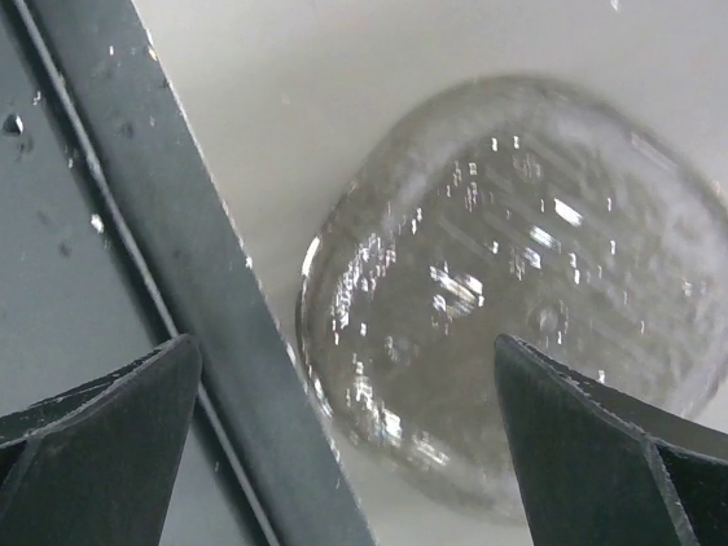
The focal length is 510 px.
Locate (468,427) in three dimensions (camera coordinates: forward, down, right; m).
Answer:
(0.175, 0.054, 0.036)

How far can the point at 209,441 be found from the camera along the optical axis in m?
0.174

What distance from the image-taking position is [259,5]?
0.162 metres

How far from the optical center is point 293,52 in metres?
0.163

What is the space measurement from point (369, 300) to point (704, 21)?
5.60 inches

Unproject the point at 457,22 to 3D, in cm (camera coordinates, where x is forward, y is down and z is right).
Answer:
(16.4, -8.1, 3.0)

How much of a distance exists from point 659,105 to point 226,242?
0.151 m

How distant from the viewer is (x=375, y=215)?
6.62 inches

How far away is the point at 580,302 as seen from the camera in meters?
0.173

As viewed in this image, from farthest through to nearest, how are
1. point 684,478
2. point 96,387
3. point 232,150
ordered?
1. point 232,150
2. point 96,387
3. point 684,478

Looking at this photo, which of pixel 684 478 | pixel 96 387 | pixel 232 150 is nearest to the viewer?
pixel 684 478

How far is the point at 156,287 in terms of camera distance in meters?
0.172

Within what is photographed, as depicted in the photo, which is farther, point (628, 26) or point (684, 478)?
point (628, 26)

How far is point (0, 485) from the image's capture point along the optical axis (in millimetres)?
64

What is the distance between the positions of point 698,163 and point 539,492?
0.126 meters

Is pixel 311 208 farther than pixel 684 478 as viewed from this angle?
Yes

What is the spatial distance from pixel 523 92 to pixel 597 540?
13.2 centimetres

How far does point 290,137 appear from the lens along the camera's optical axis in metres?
0.166

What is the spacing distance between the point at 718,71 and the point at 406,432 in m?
0.159

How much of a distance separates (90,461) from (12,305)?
106mm

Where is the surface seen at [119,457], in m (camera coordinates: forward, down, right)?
(0.097, 0.036, -0.048)

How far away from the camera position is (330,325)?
6.72 inches

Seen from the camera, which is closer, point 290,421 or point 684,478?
point 684,478
